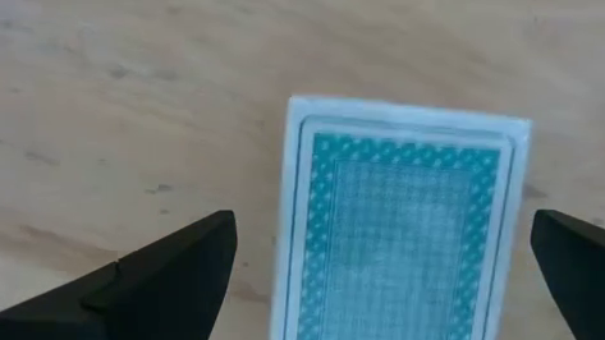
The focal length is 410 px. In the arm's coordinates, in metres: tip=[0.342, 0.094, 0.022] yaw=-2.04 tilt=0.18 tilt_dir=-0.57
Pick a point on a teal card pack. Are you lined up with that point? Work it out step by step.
Teal card pack: at (403, 174)
Where the gripper would land: (380, 212)
Gap right in the picture: about 0.007 m
Gap up in the picture: about 0.011 m
Picture right, in the arm's axes = (cos(yaw), sin(yaw)) = (cos(-2.04), sin(-2.04)) = (-0.452, -0.892)
Picture up, in the arm's axes = (-sin(yaw), cos(yaw)) = (0.892, -0.452)
Move = gap right * picture right + gap up * picture up = 0.007 * (-0.452, -0.892) + 0.011 * (0.892, -0.452) = (0.007, -0.011) m
Target = tip + move = (0.342, 0.094) + (0.007, -0.011) = (0.349, 0.083) m
Length of the move = sqrt(0.007^2 + (-0.011)^2) = 0.013 m
Lined up (within 0.02 m)? 0.013 < 0.02, so yes
